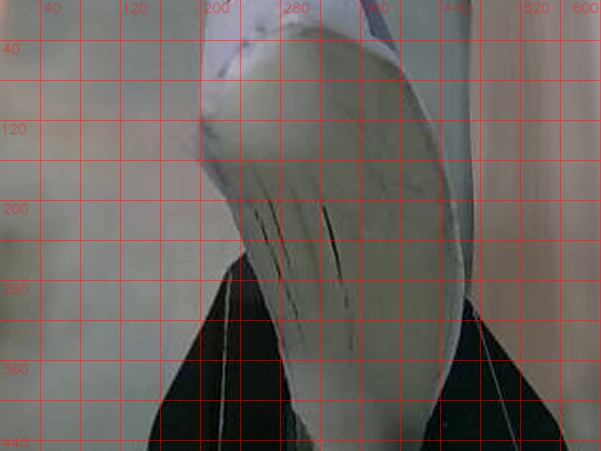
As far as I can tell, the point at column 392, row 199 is 0.062 meters from the camera.
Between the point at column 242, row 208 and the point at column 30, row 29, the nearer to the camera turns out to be the point at column 242, row 208.
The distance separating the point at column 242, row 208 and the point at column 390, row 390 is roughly 0.022 meters.
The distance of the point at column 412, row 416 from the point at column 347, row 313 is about 0.012 meters.
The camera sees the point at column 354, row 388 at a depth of 0.070 meters.
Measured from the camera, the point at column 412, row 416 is 0.072 meters away.
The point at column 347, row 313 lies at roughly 0.067 meters from the camera.
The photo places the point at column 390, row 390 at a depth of 0.070 meters.
